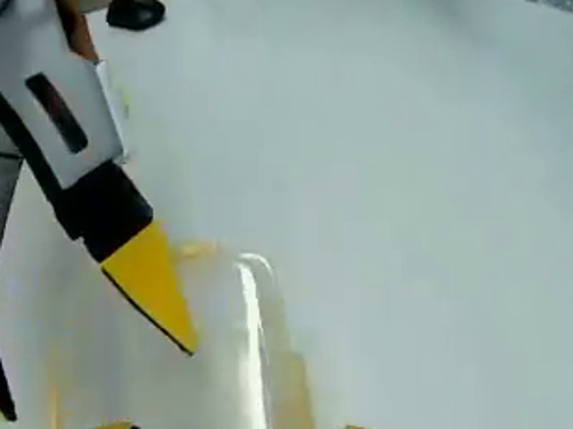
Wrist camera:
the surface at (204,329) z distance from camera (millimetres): 234
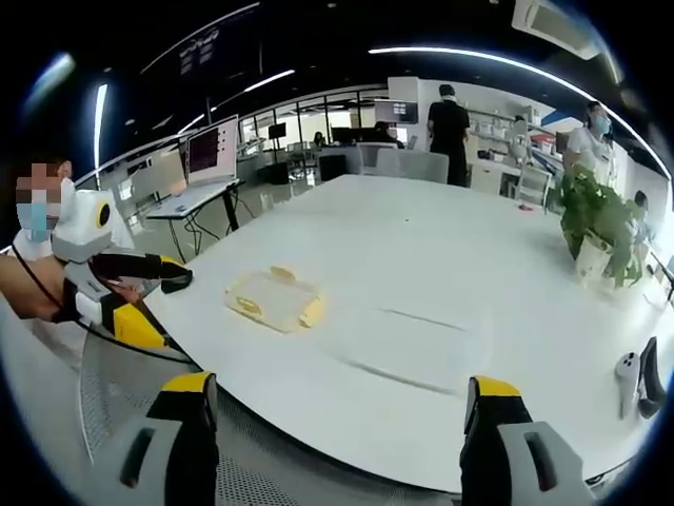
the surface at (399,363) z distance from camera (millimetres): 258
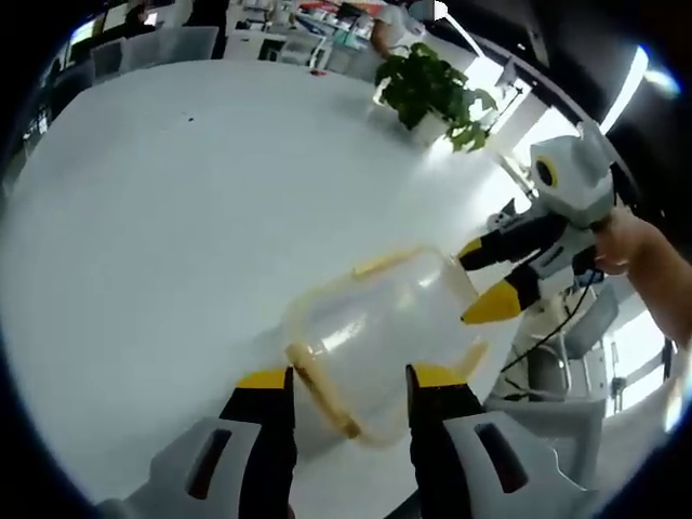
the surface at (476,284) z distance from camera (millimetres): 347
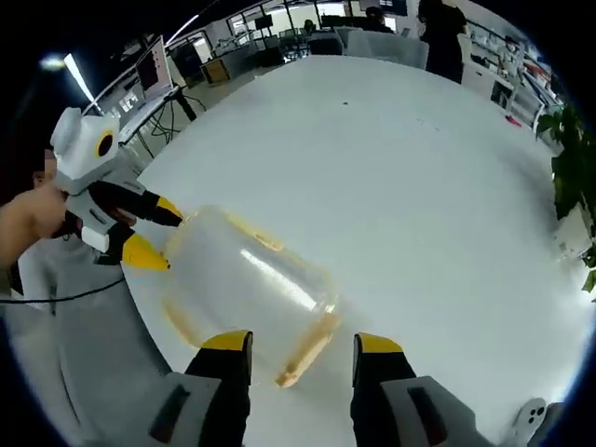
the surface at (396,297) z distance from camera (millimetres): 178
